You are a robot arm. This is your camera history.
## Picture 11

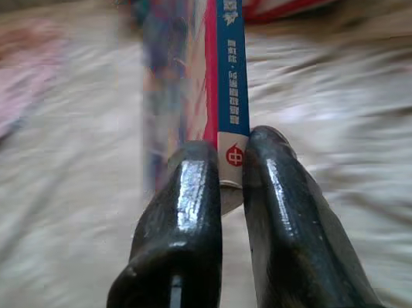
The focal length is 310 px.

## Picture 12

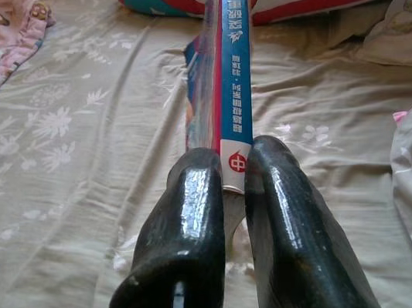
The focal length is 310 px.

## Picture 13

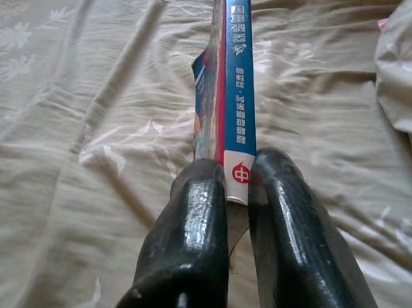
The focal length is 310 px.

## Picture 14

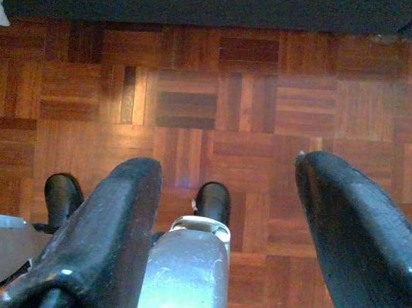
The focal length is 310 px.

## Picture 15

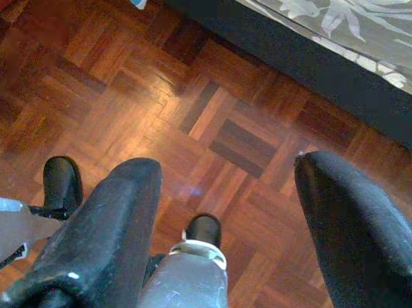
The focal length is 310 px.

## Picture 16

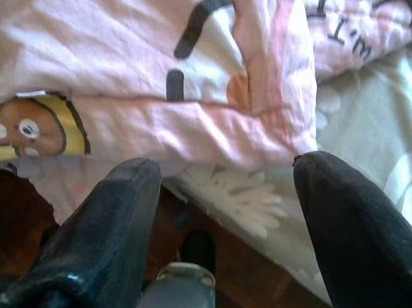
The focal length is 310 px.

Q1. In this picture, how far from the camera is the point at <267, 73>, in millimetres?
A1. Approximately 211 millimeters.

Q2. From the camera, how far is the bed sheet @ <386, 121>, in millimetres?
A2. Approximately 261 millimeters.

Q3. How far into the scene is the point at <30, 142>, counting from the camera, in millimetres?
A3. Approximately 231 millimeters.

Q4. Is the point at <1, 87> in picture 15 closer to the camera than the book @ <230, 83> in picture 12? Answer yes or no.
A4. No.

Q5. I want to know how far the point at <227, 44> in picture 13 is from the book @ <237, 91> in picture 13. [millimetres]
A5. Approximately 27 millimeters.

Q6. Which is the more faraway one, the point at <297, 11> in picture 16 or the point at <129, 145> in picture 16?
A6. The point at <129, 145> in picture 16.

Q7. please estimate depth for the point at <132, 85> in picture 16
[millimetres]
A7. Approximately 211 millimeters.

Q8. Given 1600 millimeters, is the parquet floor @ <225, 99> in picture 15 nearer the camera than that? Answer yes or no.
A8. Yes.

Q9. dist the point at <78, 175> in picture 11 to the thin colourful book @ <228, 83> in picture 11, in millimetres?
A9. Approximately 559 millimeters.

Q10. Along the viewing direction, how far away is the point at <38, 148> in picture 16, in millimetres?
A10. Approximately 234 millimeters.

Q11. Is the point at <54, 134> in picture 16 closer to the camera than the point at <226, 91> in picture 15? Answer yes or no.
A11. Yes.

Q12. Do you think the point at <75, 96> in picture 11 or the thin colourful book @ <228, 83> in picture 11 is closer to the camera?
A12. The thin colourful book @ <228, 83> in picture 11.

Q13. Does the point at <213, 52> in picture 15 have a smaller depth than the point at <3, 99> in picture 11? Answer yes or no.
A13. Yes.

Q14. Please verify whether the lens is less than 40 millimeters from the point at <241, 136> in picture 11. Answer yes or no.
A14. No.

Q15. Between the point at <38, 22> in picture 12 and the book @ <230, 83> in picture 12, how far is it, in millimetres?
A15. Approximately 1070 millimeters.

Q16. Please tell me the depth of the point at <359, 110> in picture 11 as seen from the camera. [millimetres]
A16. Approximately 598 millimeters.

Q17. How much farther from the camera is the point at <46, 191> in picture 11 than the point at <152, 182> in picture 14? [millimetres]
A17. 491 millimeters.

